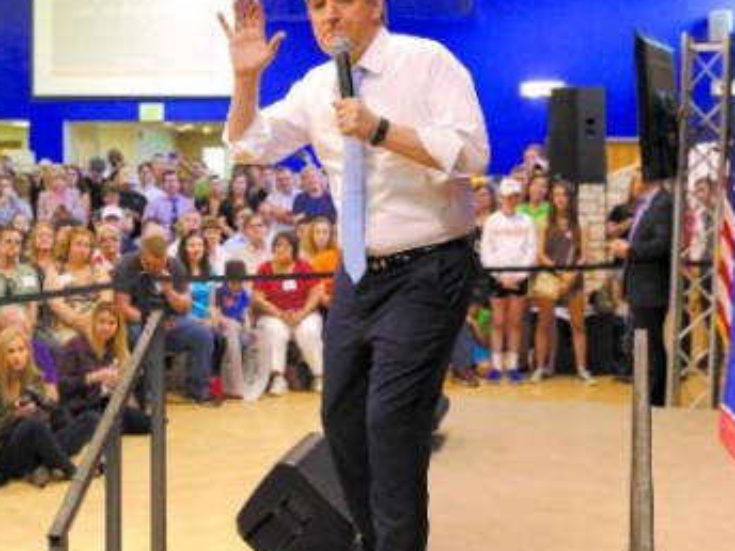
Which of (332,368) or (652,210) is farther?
(652,210)

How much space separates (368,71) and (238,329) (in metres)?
6.32

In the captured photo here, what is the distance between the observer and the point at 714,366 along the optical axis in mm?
7729

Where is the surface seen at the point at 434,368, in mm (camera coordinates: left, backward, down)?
(-151, -3334, 210)

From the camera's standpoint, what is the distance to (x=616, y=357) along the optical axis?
36.8 ft

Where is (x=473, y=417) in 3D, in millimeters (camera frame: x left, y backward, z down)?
(-513, -7185, 691)

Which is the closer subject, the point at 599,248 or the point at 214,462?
the point at 214,462

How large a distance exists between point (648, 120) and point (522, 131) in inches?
363

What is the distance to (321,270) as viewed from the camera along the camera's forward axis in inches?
392

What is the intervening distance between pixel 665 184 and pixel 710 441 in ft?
6.94

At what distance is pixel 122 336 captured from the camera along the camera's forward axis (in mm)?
8043

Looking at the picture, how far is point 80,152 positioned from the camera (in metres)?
18.4

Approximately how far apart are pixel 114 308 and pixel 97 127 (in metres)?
11.4

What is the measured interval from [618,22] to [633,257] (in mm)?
8919

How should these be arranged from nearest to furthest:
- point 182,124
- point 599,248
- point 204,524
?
point 204,524, point 599,248, point 182,124

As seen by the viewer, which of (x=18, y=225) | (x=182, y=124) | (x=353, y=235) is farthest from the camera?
(x=182, y=124)

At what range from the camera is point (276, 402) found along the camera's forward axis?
30.9ft

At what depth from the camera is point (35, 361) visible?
7520 mm

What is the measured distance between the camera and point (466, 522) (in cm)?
505

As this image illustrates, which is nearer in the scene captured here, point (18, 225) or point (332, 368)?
point (332, 368)

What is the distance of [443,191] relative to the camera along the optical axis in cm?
338

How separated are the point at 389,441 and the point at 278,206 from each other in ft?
29.3

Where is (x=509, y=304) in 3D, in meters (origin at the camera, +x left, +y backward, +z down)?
(-1.02, -10.69, 0.21)
